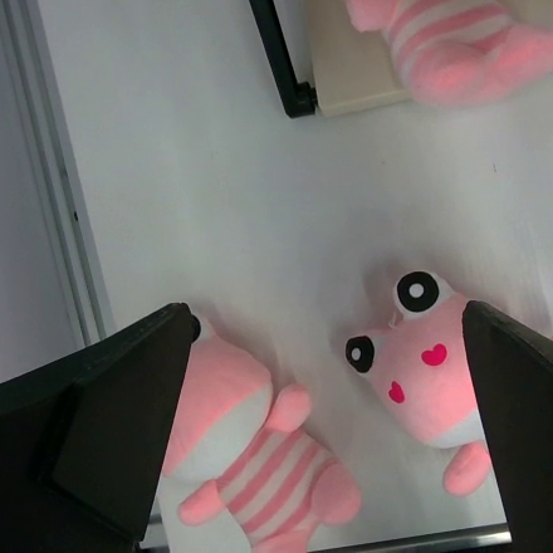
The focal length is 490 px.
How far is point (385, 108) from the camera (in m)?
0.398
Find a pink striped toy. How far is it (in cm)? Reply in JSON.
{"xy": [241, 446], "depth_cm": 35.4}
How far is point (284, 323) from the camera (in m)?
0.415
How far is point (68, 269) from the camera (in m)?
0.474
